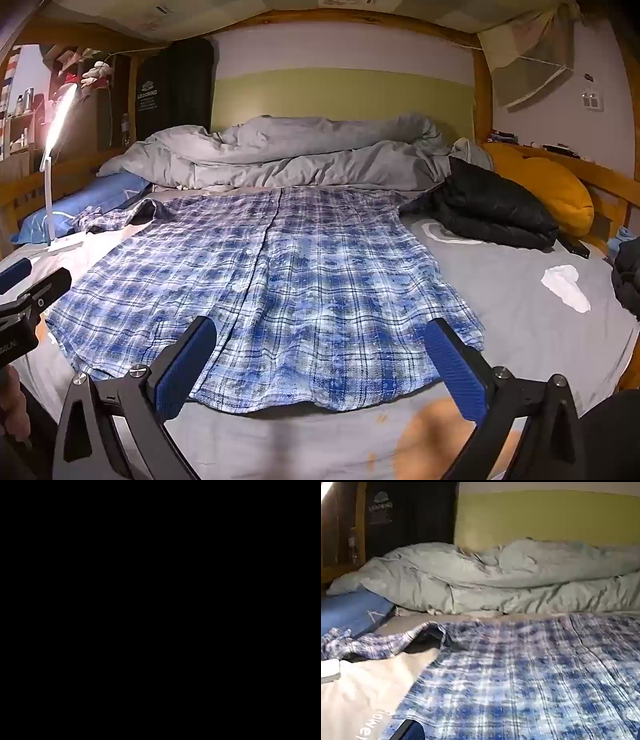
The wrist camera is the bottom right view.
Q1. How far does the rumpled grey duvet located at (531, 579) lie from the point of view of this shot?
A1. 864 millimeters

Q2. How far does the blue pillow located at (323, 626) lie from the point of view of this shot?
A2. 612 millimeters

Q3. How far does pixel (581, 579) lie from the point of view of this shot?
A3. 856 millimeters

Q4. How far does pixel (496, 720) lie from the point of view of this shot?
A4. 291 millimeters

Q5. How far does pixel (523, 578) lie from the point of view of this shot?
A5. 866 millimeters

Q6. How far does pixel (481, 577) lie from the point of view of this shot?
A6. 892 millimeters

